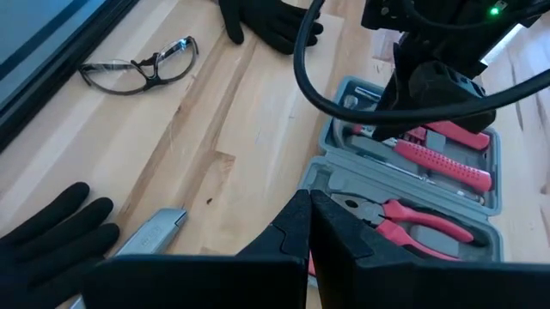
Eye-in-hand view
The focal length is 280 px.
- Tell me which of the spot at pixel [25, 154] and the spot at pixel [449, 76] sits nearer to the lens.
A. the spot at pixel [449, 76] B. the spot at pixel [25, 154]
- A
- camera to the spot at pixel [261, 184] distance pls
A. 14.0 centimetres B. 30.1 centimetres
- B
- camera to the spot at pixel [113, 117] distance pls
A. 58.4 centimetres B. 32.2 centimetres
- B
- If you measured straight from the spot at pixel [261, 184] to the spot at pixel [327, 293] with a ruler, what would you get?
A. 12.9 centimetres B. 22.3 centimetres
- B
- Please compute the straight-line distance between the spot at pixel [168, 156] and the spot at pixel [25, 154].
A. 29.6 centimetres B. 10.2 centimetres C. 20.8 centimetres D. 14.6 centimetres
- D
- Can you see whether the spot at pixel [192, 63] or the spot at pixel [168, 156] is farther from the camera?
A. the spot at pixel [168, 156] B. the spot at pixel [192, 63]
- B
